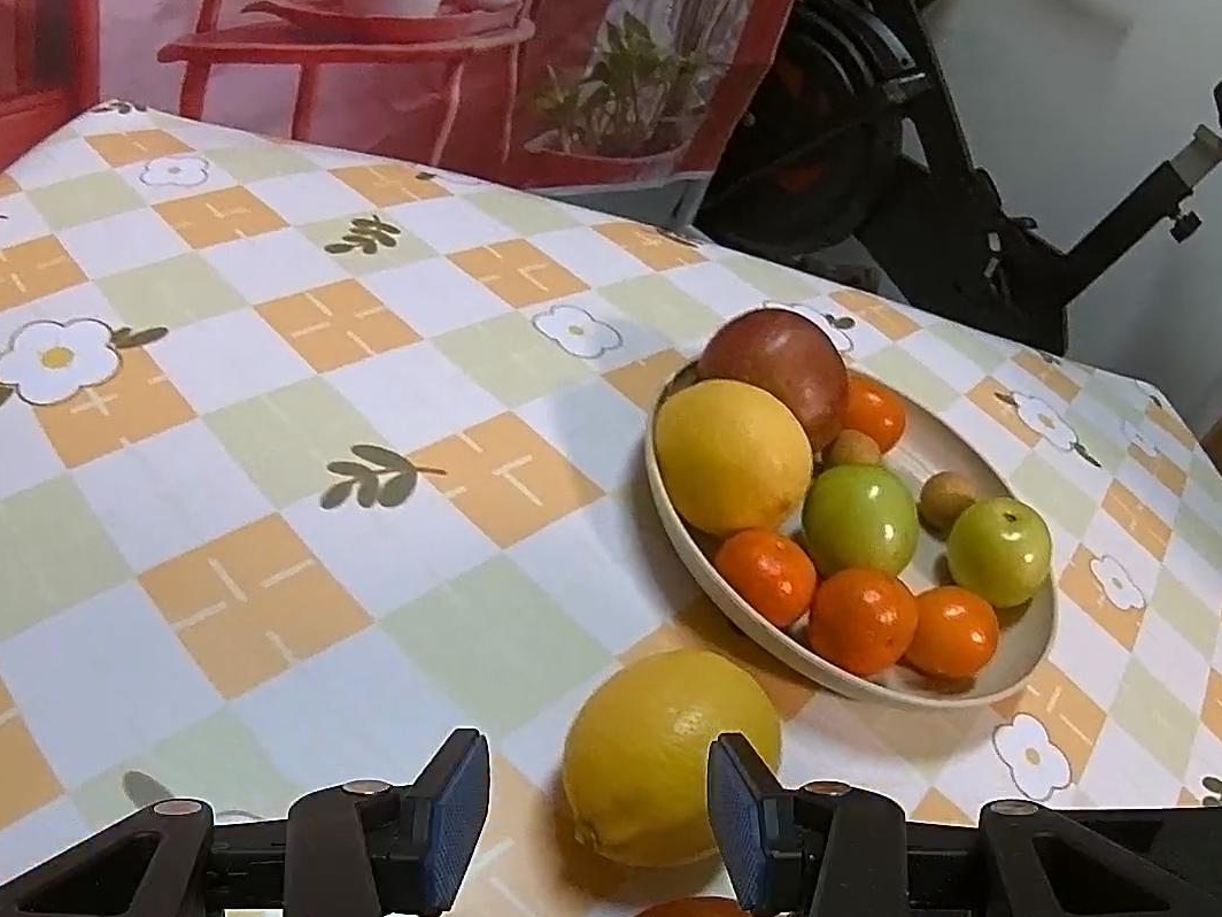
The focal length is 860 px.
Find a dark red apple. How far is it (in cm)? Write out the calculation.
Pixel: (773, 349)
Endpoints: (722, 327), (844, 405)
Apparent size = √((844 - 722)² + (405 - 327)²) = 145 px
Actual size ≈ 5.9 cm
Distance from the camera = focal length × actual size / apparent size = 860 × 5.9 / 145 = 35.0 cm
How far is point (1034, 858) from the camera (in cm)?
7.8
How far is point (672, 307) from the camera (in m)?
0.444
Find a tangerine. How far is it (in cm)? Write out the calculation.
Pixel: (863, 614)
Endpoints: (845, 669), (877, 571)
Apparent size = √((877 - 845)² + (669 - 571)²) = 103 px
Actual size ≈ 3.6 cm
Distance from the camera = focal length × actual size / apparent size = 860 × 3.6 / 103 = 30.1 cm
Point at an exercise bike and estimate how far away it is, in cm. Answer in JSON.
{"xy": [812, 172], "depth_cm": 132.5}
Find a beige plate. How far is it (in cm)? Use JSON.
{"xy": [933, 448], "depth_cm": 40.3}
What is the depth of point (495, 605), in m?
0.282
